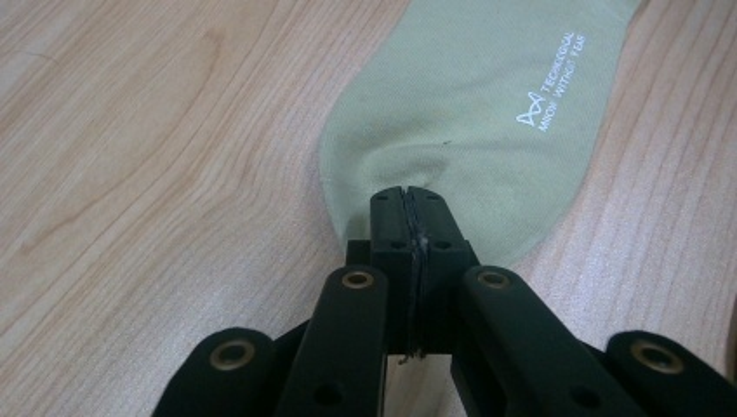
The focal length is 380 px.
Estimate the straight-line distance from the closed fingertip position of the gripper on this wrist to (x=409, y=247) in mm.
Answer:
39

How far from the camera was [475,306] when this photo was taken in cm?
6.5

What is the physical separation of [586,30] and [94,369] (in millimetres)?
192

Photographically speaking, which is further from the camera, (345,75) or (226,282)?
(345,75)

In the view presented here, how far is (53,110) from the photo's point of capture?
0.14m

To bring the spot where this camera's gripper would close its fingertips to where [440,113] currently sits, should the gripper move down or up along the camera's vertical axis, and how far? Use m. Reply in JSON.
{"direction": "up", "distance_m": 0.037}

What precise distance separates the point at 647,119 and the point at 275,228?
0.12 metres

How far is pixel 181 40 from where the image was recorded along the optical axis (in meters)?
0.14

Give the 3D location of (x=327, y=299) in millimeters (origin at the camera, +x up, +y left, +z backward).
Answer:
(-15, 7, -64)

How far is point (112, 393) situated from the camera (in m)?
0.10

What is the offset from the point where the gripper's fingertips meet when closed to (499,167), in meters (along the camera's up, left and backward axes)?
(0.020, -0.030, 0.000)

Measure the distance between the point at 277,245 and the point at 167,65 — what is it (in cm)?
8.5

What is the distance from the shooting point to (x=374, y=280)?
0.225ft

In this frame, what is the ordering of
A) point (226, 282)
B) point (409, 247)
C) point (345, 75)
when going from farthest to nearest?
point (345, 75)
point (226, 282)
point (409, 247)

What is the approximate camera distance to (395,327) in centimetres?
7.6

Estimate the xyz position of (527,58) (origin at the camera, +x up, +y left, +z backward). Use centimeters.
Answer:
(5.3, -5.6, -13.2)

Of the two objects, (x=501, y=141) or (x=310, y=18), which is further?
(x=310, y=18)

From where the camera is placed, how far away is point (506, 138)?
0.12 meters

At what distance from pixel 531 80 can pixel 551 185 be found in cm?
3.9

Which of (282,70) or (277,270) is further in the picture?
(282,70)

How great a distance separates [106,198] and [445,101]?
11.6 cm

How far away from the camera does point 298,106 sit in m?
0.13

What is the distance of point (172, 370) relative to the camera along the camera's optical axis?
0.10 metres

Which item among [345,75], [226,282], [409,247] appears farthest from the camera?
[345,75]

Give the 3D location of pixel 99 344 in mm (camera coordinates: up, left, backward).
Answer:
(-39, 77, -107)

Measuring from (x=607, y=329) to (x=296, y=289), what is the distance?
0.09 metres

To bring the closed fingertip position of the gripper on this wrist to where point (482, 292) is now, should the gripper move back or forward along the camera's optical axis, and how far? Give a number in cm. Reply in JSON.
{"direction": "back", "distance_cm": 4.7}
